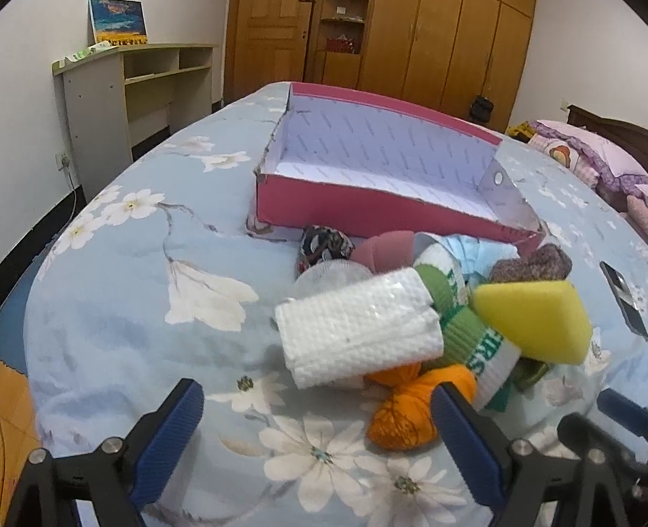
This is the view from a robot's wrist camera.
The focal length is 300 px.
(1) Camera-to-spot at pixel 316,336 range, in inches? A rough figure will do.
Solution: 5
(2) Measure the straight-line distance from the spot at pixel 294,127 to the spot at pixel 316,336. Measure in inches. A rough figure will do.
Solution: 12
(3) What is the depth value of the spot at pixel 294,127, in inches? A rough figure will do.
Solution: 14
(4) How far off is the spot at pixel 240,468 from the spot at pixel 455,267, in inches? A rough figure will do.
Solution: 7
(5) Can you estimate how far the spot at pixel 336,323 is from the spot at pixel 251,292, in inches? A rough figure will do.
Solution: 3
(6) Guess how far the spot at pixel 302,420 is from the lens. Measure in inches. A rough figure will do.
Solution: 5
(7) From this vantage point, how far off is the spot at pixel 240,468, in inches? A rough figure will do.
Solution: 4
